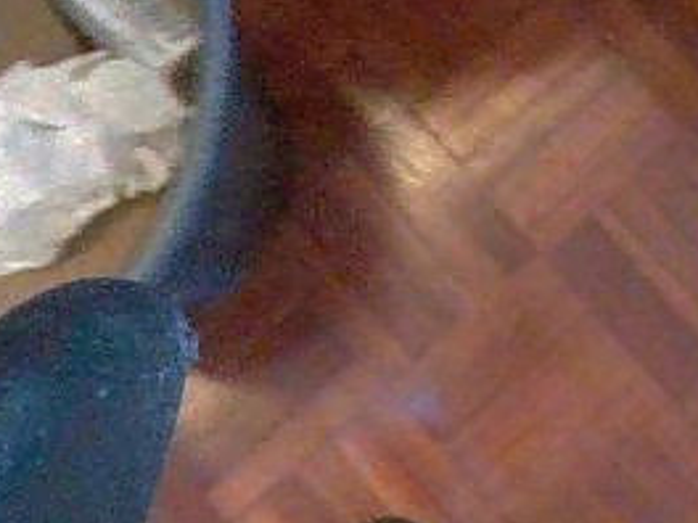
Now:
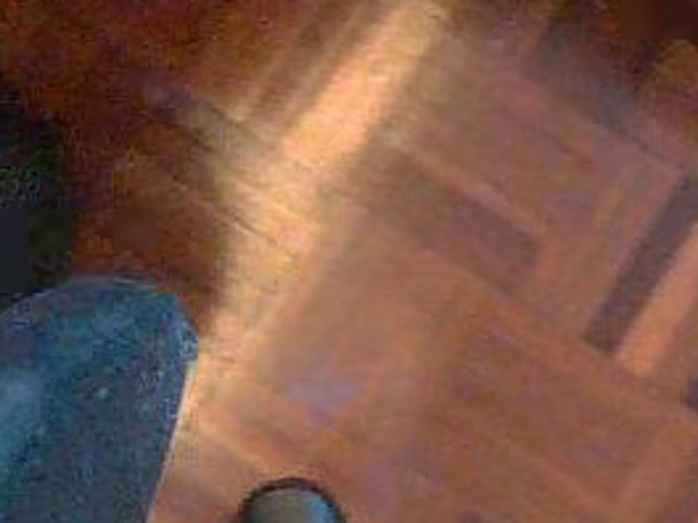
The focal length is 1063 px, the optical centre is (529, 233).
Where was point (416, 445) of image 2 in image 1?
[541, 522]
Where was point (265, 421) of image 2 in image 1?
[402, 457]
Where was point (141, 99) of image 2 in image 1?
[373, 111]
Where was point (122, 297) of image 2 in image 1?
on the gripper
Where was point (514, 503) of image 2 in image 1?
out of view
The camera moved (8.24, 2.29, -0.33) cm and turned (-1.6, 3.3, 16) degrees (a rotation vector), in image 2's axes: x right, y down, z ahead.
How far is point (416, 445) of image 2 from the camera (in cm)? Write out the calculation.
Match in image 1: (541, 522)
Lens distortion: small
Corrected for the turn = (541, 522) rotated by (1.6, -3.3, -16) degrees = (555, 485)
Shift in x = 555 - 416 = 139 px
Pixels from centre = 555 - 529 = 26 px
Depth = (focal length * move right - pixels from centre * move ahead) / shift = (1063 * 8.24 - 26 * (-0.33)) / 139 = (8759.12 - (-8.58)) / 139 = 8767.7 / 139 = 63.1 cm
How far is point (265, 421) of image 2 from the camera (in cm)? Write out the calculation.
Match in image 1: (402, 457)
Lens distortion: small
Corrected for the turn = (402, 457) rotated by (1.6, -3.3, -16) degrees = (404, 463)
Shift in x = 404 - 265 = 139 px
Pixels from centre = 404 - 529 = -125 px
Depth = (focal length * move right - pixels from centre * move ahead) / shift = (1063 * 8.24 - (-125) * (-0.33)) / 139 = (8759.12 - 41.25) / 139 = 8717.87 / 139 = 62.7 cm
